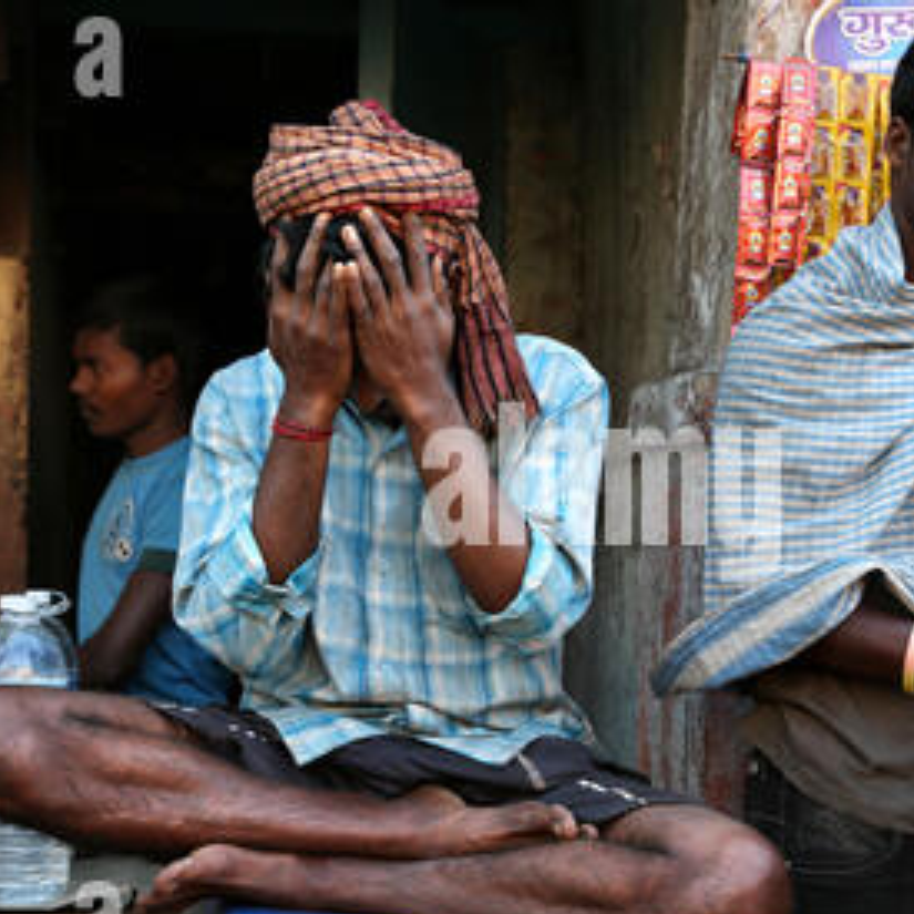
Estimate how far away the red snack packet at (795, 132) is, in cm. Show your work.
Opposite edges: (802, 106), (802, 158)
Real size ≈ 10.1 cm
Apparent size = 158 - 106 = 52 px
Focal length ≈ 1510 px
Distance = focal length × real size / apparent size = 1510 × 10.1 / 52 = 293.3 cm
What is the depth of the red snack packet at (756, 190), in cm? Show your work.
Opposite edges: (752, 165), (751, 217)
Real size ≈ 10.2 cm
Apparent size = √((752 - 751)² + (217 - 165)²) = 52 px
Distance = focal length × real size / apparent size = 1510 × 10.2 / 52 = 296.2 cm
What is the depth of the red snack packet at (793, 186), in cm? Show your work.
Opposite edges: (791, 155), (791, 210)
Real size ≈ 10.7 cm
Apparent size = 210 - 155 = 55 px
Distance = focal length × real size / apparent size = 1510 × 10.7 / 55 = 293.8 cm
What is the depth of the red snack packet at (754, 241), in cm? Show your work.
Opposite edges: (753, 218), (752, 265)
Real size ≈ 9.3 cm
Apparent size = √((753 - 752)² + (265 - 218)²) = 47 px
Distance = focal length × real size / apparent size = 1510 × 9.3 / 47 = 298.8 cm
